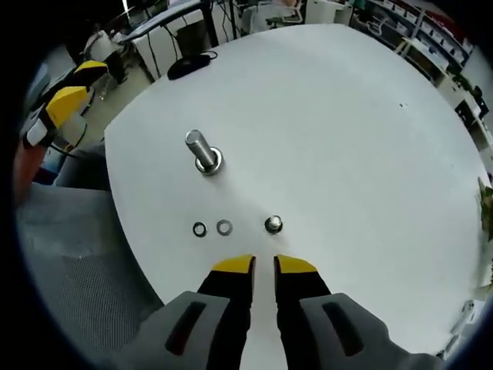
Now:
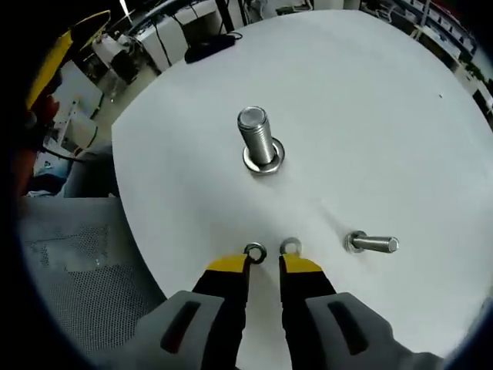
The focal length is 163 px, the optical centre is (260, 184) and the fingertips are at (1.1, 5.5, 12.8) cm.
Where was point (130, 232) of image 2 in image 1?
[119, 223]
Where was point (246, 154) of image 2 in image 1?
[197, 159]
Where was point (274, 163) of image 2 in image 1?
[216, 165]
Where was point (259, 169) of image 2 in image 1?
[205, 170]
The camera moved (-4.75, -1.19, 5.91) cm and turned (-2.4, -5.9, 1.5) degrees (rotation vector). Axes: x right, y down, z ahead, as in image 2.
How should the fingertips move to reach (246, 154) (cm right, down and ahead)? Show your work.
Match in image 1: (197, 159)
Lens distortion: too large to triangulate
Depth by eye ≈ 14.2 cm
Right of the camera = (x − centre x) × depth ÷ focal length = (246 − 260) × 14.2 ÷ 163 = -1.2 cm
Down from the camera = (y − centre y) × depth ÷ focal length = (154 − 184) × 14.2 ÷ 163 = -2.6 cm
Offset = (right, down, depth) − fingertips = (-1.2, -2.6, 14.2) − (1.1, 5.5, 12.8) = (-2.3, -8.1, 1.4) cm
Between the fingers? no
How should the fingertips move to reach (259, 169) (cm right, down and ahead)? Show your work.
Match in image 1: (205, 170)
Lens distortion: too large to triangulate
Depth by eye ≈ 13.8 cm
Right of the camera = (x − centre x) × depth ÷ focal length = (259 − 260) × 13.8 ÷ 163 = -0.1 cm
Down from the camera = (y − centre y) × depth ÷ focal length = (169 − 184) × 13.8 ÷ 163 = -1.3 cm
Offset = (right, down, depth) − fingertips = (-0.1, -1.3, 13.8) − (1.1, 5.5, 12.8) = (-1.2, -6.8, 1.0) cm
Between the fingers? no
